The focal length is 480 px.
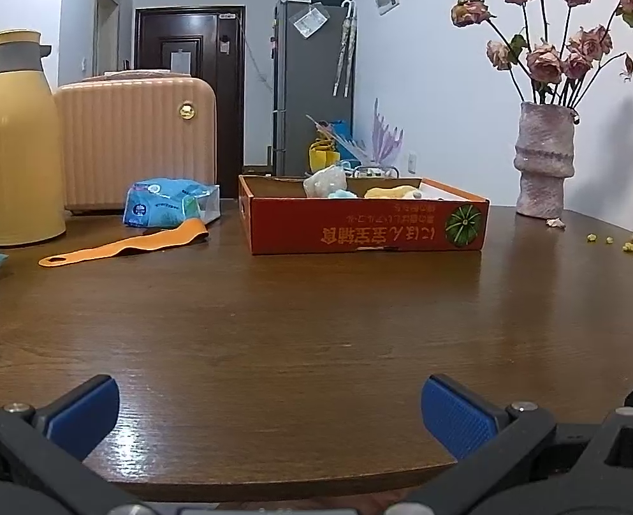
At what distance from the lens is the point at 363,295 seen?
45.7cm

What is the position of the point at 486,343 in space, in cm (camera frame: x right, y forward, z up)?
(14.0, 36.7, -6.9)

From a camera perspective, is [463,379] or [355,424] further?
[463,379]

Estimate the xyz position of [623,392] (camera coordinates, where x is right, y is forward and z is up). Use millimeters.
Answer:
(228, 287, -97)

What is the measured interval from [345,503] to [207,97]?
2.284ft

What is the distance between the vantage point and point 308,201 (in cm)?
56.2

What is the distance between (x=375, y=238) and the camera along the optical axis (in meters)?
0.598

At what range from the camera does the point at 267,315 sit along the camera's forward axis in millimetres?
404

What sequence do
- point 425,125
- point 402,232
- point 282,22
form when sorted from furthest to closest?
1. point 282,22
2. point 425,125
3. point 402,232

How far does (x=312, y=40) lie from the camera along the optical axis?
3.135 meters

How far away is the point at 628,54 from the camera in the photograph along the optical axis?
2.712ft

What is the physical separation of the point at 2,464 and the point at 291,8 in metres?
3.480

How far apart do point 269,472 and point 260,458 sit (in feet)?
0.042

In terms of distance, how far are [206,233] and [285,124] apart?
2810 mm

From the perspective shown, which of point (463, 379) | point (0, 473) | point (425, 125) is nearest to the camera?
point (0, 473)

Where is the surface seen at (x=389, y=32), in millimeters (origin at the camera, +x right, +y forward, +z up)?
(430, 2457, 1263)

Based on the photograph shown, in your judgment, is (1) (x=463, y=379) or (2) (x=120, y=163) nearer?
(1) (x=463, y=379)

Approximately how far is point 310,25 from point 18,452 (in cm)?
346.4

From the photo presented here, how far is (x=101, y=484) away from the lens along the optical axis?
0.064 metres

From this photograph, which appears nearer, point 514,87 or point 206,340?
point 206,340

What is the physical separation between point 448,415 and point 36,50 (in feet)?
2.294

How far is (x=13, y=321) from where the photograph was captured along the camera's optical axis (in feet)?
1.151

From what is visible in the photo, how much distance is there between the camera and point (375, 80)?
2.778 metres
